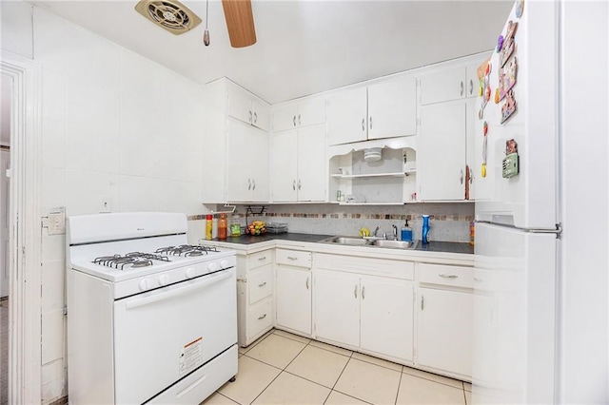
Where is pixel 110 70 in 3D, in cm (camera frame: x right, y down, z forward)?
(-139, -94, 181)

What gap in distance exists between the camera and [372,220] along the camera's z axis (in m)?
2.68

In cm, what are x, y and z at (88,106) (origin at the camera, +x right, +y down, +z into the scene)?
(-146, -65, 170)

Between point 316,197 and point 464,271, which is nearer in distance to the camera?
point 464,271

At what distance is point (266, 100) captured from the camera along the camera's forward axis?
9.36 ft

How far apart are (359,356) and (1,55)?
3021mm

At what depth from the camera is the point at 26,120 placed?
1.45 metres

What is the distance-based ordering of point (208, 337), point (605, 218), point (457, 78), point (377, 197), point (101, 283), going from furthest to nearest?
point (377, 197) → point (457, 78) → point (208, 337) → point (101, 283) → point (605, 218)

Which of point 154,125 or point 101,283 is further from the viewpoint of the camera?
point 154,125

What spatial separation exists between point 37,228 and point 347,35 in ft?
7.51

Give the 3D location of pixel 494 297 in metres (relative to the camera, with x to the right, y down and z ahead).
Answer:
(0.58, 0.29, 0.77)

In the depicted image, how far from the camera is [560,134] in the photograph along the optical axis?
1.70ft

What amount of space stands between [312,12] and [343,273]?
6.19ft

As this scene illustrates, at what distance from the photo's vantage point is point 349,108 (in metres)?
2.47

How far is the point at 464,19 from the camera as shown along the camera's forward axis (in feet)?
5.20

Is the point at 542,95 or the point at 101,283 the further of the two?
the point at 101,283

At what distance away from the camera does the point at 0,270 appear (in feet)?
10.7

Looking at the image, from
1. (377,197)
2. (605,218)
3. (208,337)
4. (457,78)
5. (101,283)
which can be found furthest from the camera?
(377,197)

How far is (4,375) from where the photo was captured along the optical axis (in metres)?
1.79

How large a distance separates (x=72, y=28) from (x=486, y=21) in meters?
2.64

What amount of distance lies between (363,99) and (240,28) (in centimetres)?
136

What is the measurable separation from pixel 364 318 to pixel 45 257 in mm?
2212

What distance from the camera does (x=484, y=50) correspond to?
1896 mm
